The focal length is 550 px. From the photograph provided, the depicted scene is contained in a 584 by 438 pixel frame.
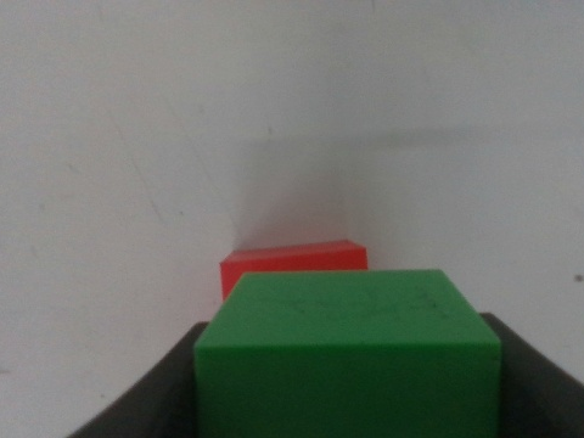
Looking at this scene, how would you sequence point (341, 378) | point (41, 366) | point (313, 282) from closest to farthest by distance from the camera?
point (341, 378)
point (313, 282)
point (41, 366)

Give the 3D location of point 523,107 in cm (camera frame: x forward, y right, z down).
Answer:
(24.3, 10.4, -5.0)

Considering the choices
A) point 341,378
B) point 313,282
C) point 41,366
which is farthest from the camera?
point 41,366

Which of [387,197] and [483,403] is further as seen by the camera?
[387,197]

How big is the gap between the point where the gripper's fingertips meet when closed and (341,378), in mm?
25

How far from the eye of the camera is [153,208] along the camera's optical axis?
23.4 cm

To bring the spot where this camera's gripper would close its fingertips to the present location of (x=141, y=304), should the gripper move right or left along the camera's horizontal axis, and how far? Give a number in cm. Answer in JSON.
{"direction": "left", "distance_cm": 7.4}

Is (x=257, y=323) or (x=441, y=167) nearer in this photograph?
(x=257, y=323)

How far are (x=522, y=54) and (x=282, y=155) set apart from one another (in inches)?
4.66

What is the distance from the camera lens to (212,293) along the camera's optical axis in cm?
23.6

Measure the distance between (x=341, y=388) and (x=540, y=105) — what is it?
19.9cm

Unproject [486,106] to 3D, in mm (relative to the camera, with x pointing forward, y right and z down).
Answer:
(243, 87, -51)

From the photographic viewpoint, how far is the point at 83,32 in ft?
0.764

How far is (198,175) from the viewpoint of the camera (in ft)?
0.772

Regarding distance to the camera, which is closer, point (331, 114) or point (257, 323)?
point (257, 323)

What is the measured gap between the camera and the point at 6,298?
232mm

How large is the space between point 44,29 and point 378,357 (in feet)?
0.675

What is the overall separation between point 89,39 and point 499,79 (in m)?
0.177

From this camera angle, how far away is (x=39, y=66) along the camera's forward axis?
0.760 ft

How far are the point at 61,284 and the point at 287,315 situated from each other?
15.2 cm

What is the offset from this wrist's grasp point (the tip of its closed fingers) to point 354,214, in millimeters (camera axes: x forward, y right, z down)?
(121, 16, -33)

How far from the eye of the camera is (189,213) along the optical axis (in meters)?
0.235

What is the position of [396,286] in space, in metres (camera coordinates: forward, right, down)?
(0.136, 0.026, 0.017)

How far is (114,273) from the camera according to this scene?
0.766 ft

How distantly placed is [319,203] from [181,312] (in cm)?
7.4

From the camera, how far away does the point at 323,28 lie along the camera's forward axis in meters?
0.243

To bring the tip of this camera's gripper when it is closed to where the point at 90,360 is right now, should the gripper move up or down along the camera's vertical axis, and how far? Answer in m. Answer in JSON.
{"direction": "down", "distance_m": 0.027}
